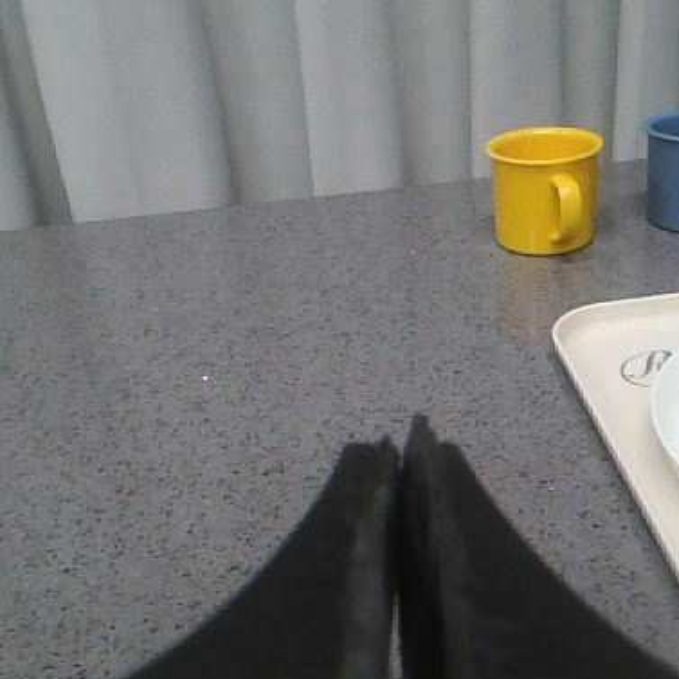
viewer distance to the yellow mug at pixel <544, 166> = 54.8 cm
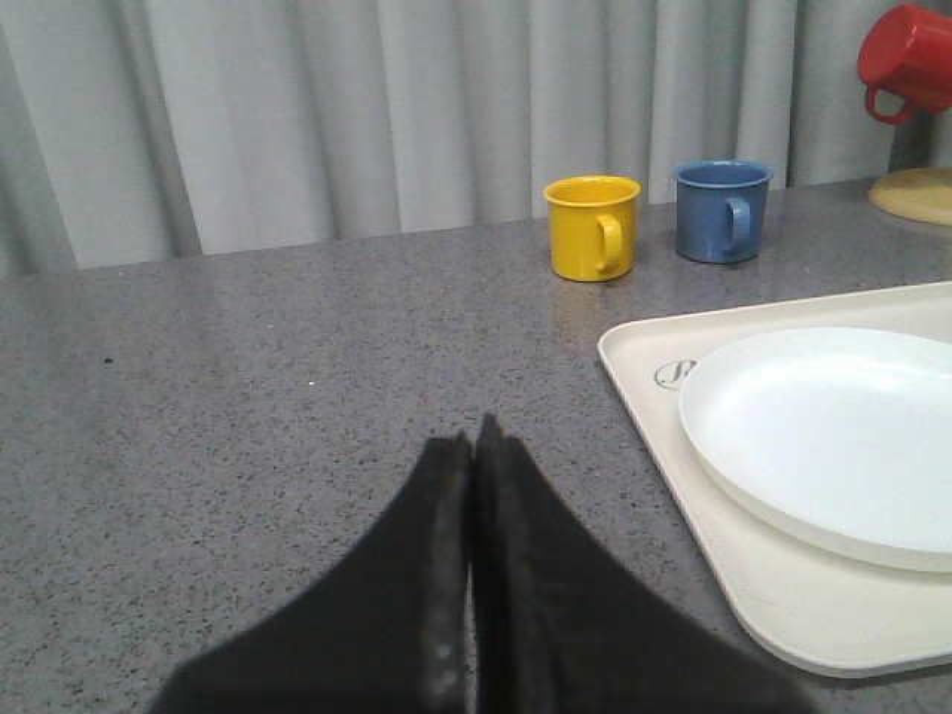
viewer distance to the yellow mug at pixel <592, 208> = 54.9 cm
